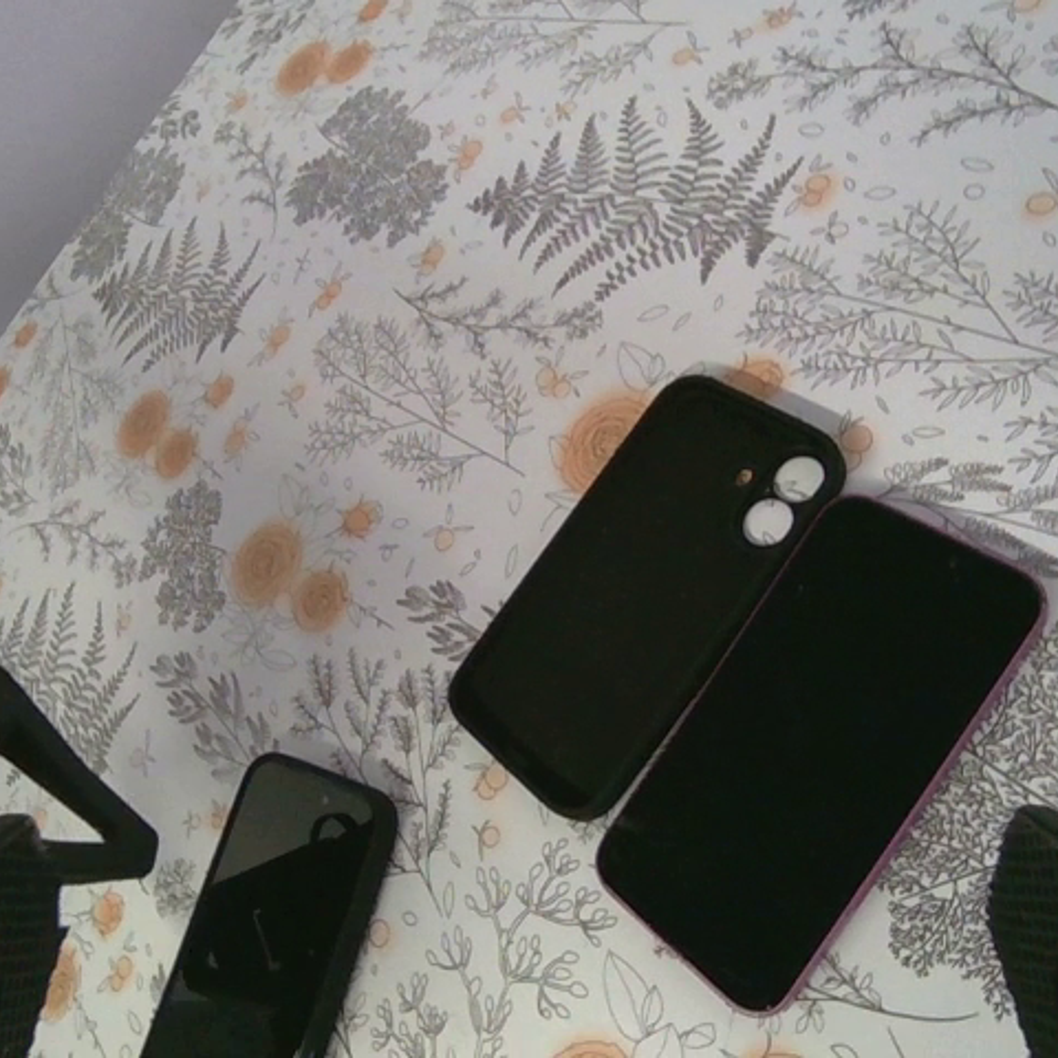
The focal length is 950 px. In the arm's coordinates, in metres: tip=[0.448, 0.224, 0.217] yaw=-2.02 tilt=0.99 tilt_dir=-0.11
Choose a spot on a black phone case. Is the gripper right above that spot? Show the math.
Black phone case: pixel (589, 662)
Where the gripper would land: (881, 960)
Gap right in the picture ≈ -0.079 m
Gap up in the picture ≈ 0.095 m
Picture right, in the arm's axes = (cos(yaw), sin(yaw)) = (cos(-2.02), sin(-2.02)) = (-0.434, -0.901)
Picture up, in the arm's axes = (-sin(yaw), cos(yaw)) = (0.901, -0.434)
Move = gap right * picture right + gap up * picture up = -0.079 * (-0.434, -0.901) + 0.095 * (0.901, -0.434) = (0.120, 0.030) m
New position = tip + move = (0.448, 0.224) + (0.120, 0.030) = (0.568, 0.254) m
Length of the move = sqrt(0.120^2 + 0.030^2) = 0.124 m
Lined up (within 0.02 m)? 0.124 >= 0.02, so no
